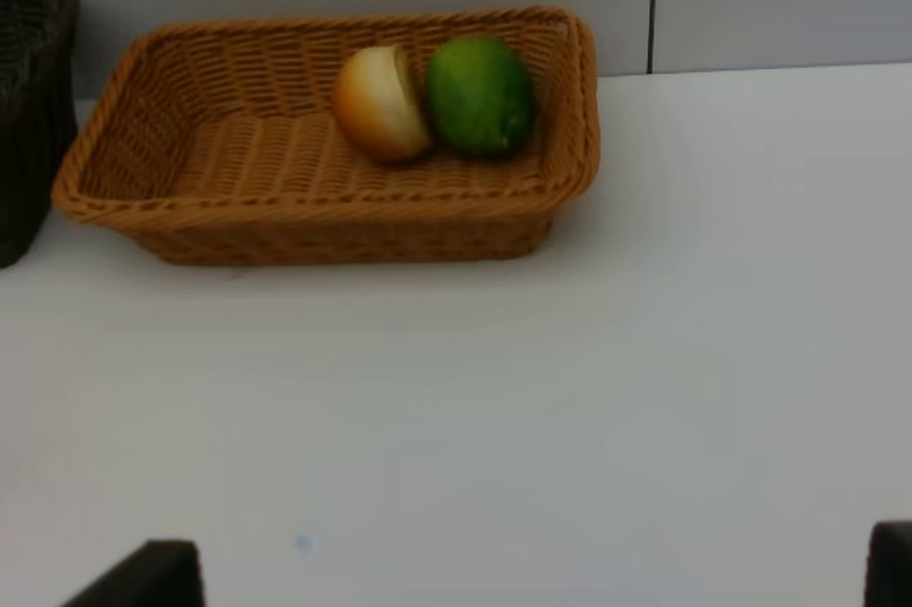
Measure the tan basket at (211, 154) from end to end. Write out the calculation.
True size ≈ 29.1 cm
Edge pixels: (69, 153), (598, 129)
Size in the image = sqrt((598 - 69)^2 + (153 - 129)^2) = 530 px
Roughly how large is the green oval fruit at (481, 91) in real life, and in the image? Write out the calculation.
True size ≈ 6.8 cm
Edge pixels: (481, 36), (481, 154)
Size in the image = 154 - 36 = 118 px
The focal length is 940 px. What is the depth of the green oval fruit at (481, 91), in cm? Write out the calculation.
Distance from the camera = focal length * true size / size in the image = 940 * 6.8 / 118 = 54.2 cm
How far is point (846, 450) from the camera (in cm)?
43.5
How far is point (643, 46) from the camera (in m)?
0.65
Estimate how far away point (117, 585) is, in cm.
10.4
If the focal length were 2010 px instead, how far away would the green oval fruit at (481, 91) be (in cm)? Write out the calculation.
Distance from the camera = focal length * true size / size in the image = 2010 * 6.8 / 118 = 115.8 cm
